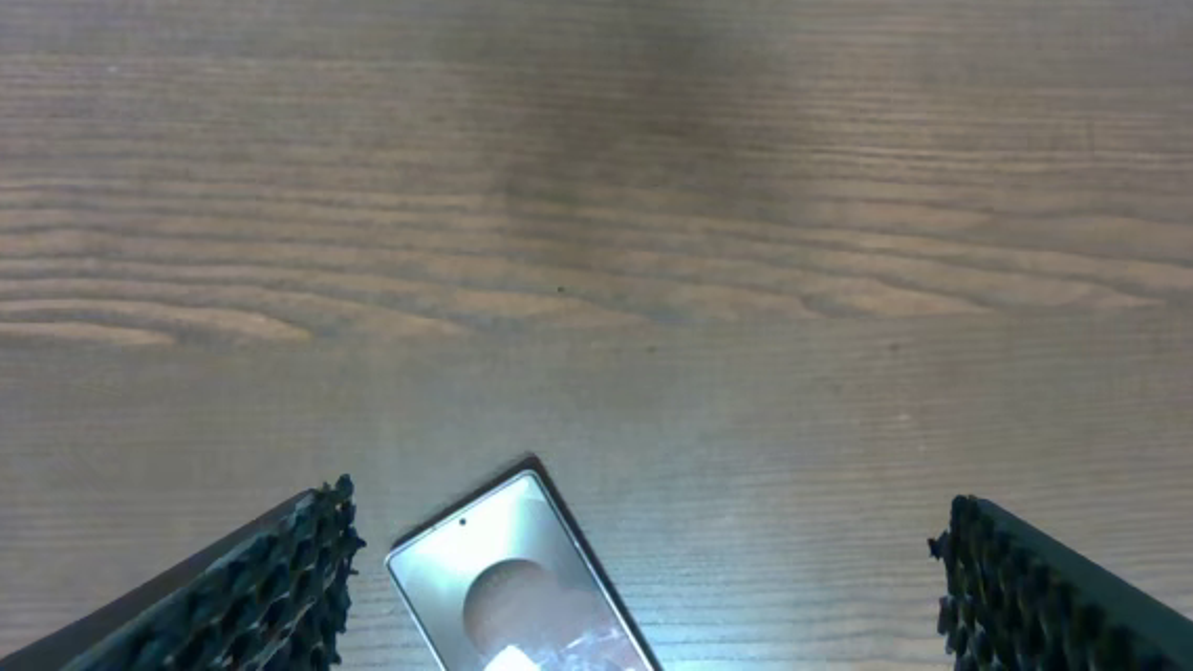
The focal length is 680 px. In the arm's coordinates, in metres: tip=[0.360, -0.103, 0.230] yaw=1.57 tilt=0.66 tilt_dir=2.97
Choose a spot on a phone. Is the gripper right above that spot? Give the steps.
Phone: at (502, 583)
Going straight down, the gripper lands at: (594, 460)
Error right in the picture ≈ -0.041 m
Error up in the picture ≈ -0.056 m
Picture right, in the arm's axes = (cos(yaw), sin(yaw)) = (cos(1.57), sin(1.57)) = (0.001, 1.000)
Picture up, in the arm's axes = (-sin(yaw), cos(yaw)) = (-1.000, 0.001)
Move = error right · picture right + error up · picture up = -0.041 · (0.001, 1.000) + (-0.056) · (-1.000, 0.001) = (0.056, -0.041) m
New position = tip + move = (0.360, -0.103) + (0.056, -0.041) = (0.416, -0.144) m
Length of the move = √(0.056² + (-0.041)²) = 0.069 m
Lined up (within 0.02 m)? 0.069 ≥ 0.02, so no
